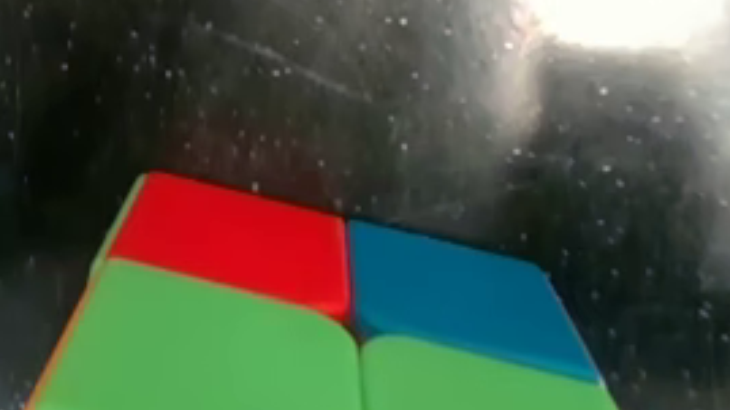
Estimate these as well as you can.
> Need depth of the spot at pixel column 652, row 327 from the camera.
0.121 m
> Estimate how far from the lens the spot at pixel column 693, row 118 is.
0.111 m
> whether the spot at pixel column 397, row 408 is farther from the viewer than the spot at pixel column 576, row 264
No
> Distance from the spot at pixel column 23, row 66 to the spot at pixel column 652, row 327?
0.086 m
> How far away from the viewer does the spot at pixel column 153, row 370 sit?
0.071 m
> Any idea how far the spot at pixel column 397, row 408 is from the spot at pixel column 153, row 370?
0.021 m
